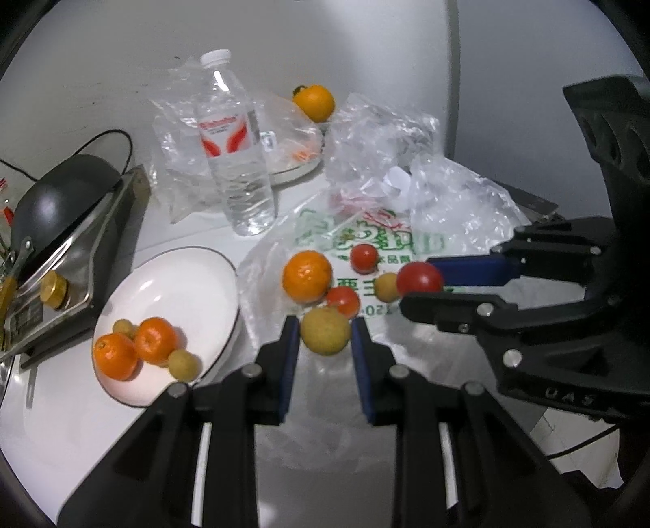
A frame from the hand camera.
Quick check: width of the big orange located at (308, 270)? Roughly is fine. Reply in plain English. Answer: I'd estimate 40 mm.
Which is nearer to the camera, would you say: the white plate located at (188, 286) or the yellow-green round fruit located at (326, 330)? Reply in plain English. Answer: Should be the yellow-green round fruit.
